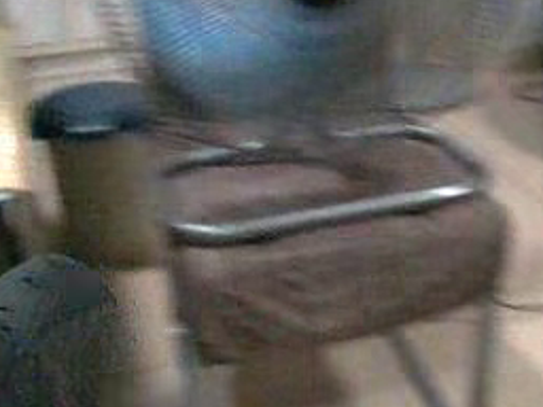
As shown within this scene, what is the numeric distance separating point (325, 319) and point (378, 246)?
0.312ft

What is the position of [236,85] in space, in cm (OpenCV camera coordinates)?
(-3.7, -12.8, 95.4)

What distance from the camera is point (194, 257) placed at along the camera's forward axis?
2.936ft

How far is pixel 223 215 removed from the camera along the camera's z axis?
93.8 centimetres

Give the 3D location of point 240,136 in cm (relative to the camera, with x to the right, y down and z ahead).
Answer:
(-3.6, -8.0, 104.2)

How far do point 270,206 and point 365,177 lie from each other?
0.396 ft

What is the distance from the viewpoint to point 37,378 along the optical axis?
8.1cm

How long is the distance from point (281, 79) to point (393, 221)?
0.196 m

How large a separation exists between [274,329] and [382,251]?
13.9cm

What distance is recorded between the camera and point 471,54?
36.31 inches

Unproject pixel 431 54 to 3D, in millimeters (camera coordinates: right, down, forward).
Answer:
(173, -161, 923)

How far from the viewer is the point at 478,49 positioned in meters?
0.922

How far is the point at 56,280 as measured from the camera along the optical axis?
9.2 centimetres

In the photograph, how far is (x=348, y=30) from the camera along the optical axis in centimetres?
89.2

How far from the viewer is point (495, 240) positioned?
0.912m

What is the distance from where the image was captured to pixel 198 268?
885mm
